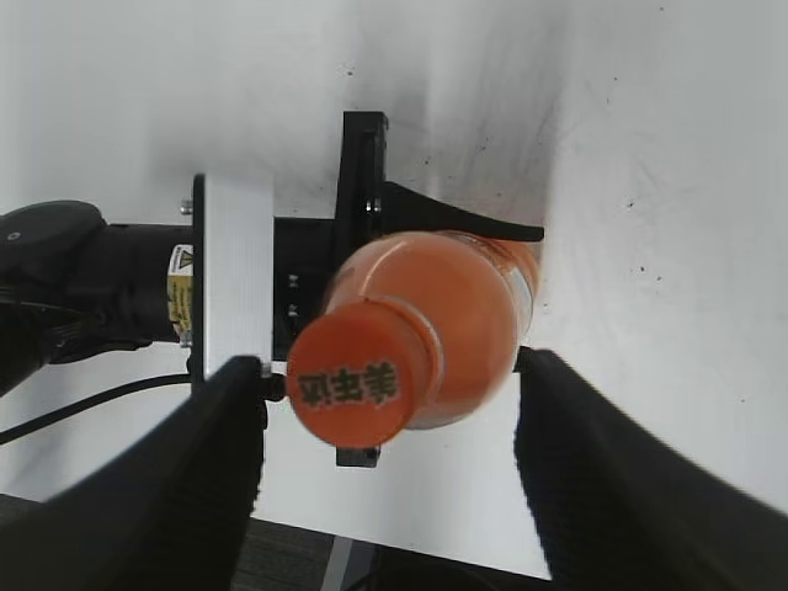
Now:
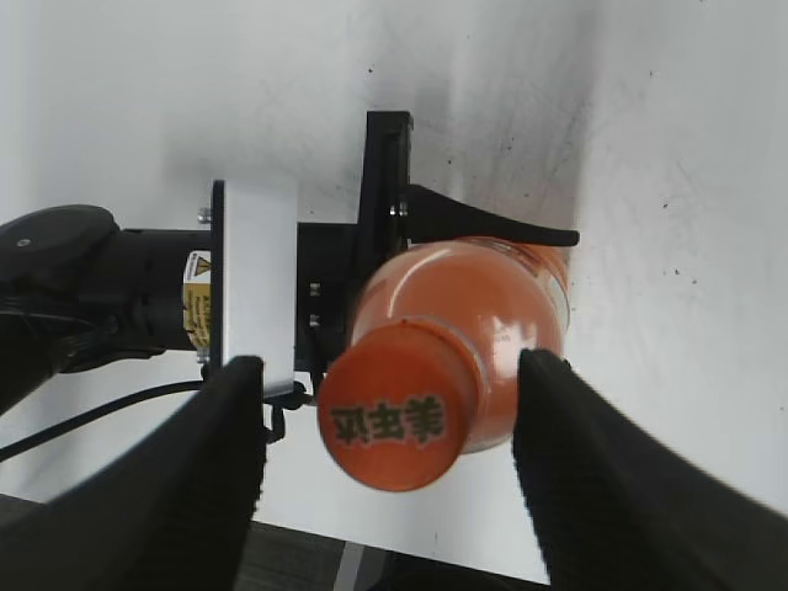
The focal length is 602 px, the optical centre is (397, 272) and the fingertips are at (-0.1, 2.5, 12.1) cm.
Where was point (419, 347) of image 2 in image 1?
[377, 320]
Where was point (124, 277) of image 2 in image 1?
[112, 269]
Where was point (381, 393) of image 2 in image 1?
[342, 360]
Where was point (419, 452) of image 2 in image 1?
[376, 412]
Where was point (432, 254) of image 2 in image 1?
[400, 243]
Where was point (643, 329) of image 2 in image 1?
[611, 324]
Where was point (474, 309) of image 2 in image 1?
[436, 293]
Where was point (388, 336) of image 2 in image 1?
[350, 311]
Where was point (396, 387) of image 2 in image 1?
[356, 354]
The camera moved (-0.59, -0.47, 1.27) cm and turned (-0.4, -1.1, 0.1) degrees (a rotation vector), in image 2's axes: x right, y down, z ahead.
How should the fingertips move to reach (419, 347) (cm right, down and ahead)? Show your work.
In image 1: (377, 320)
Lens distortion: small
With the camera's turn undone = (377, 320) rotated by (0.4, 1.1, -0.1) degrees = (389, 316)
Disparity in y = 316 - 347 = -31 px
Pixels from centre = 316 - 272 = 44 px
Depth = (focal length × move down - pixels from centre × move ahead) / disparity = (602 × (-0.47) - 44 × 1.27) / (-31) = (-282.94 - 55.88) / (-31) = -338.82 / (-31) = 10.9 cm
Right of the camera = (x - centre x) × depth / focal length = (419 - 397) × 10.9 / 602 = 0.4 cm
Down from the camera = (y - centre y) × depth / focal length = (347 - 272) × 10.9 / 602 = 1.4 cm
Offset = (right, down, depth) - fingertips = (0.4, 1.4, 10.9) - (-0.1, 2.5, 12.1) = (0.5, -1.1, -1.2) cm
Would the fingertips close on that exact spot? maybe
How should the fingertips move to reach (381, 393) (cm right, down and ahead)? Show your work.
In image 1: (342, 360)
Lens distortion: small
With the camera's turn undone = (342, 360) rotated by (0.4, 1.1, -0.1) degrees = (354, 356)
Disparity in y = 356 - 393 = -37 px
Pixels from centre = 356 - 272 = 84 px
Depth = (focal length × move down - pixels from centre × move ahead) / disparity = (602 × (-0.47) - 84 × 1.27) / (-37) = (-282.94 - 106.68) / (-37) = -389.62 / (-37) = 10.5 cm
Right of the camera = (x - centre x) × depth / focal length = (381 - 397) × 10.5 / 602 = -0.3 cm
Down from the camera = (y - centre y) × depth / focal length = (393 - 272) × 10.5 / 602 = 2.1 cm
Offset = (right, down, depth) - fingertips = (-0.3, 2.1, 10.5) - (-0.1, 2.5, 12.1) = (-0.2, -0.4, -1.6) cm
Would the fingertips close on that exact spot? maybe
